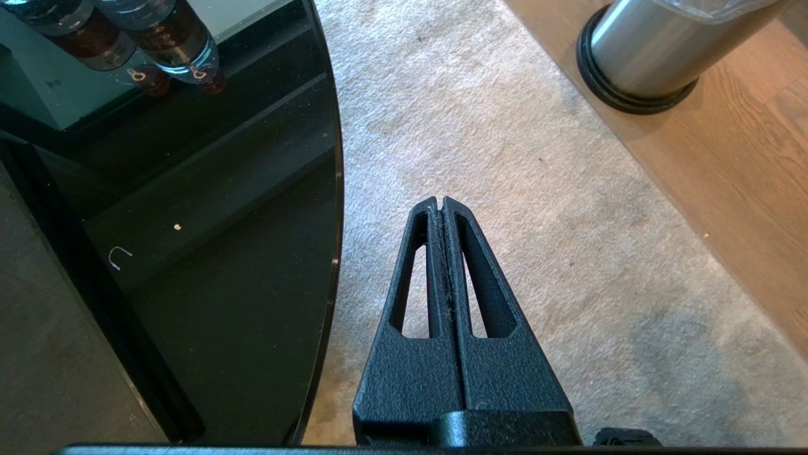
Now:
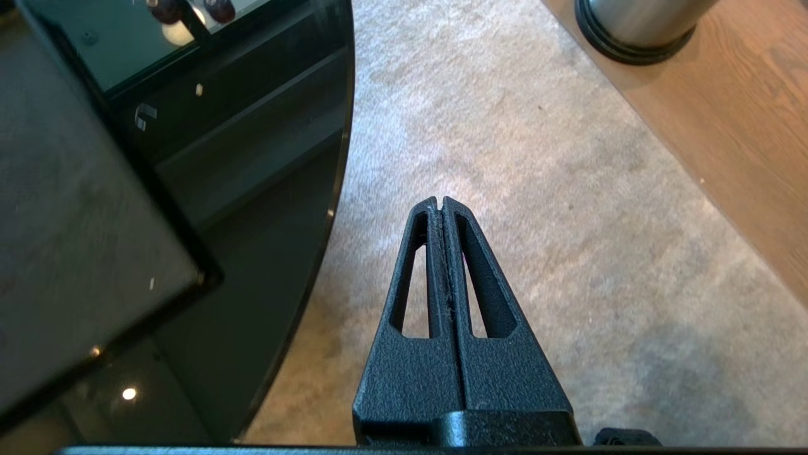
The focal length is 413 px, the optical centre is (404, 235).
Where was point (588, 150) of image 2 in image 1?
[590, 204]
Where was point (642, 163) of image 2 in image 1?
[645, 218]
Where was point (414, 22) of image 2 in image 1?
[412, 69]
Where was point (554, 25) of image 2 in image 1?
[555, 73]
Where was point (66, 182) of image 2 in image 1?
[32, 343]
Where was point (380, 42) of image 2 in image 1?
[377, 90]
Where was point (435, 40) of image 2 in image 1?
[433, 88]
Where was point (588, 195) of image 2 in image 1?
[589, 251]
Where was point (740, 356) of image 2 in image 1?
[746, 420]
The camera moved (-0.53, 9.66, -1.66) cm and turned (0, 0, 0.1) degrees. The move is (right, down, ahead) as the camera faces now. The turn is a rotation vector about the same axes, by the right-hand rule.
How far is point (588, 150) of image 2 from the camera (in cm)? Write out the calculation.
In image 1: (590, 204)
Lens distortion: small
With the camera's turn undone = (590, 204) rotated by (0, 0, -0.1) degrees = (590, 204)
Disparity in y = 204 - 150 = 54 px
Pixels from centre = 204 - 235 = -31 px
Depth = (focal length × move down - pixels from centre × move ahead) / disparity = (413 × 9.66 - (-31) × (-1.66)) / 54 = (3989.58 - 51.46) / 54 = 3938.12 / 54 = 72.9 cm
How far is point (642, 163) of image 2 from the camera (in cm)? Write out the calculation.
In image 1: (645, 218)
Lens distortion: small
With the camera's turn undone = (645, 218) rotated by (0, 0, -0.1) degrees = (645, 218)
Disparity in y = 218 - 163 = 55 px
Pixels from centre = 218 - 235 = -17 px
Depth = (focal length × move down - pixels from centre × move ahead) / disparity = (413 × 9.66 - (-17) × (-1.66)) / 55 = (3989.58 - 28.22) / 55 = 3961.36 / 55 = 72.0 cm
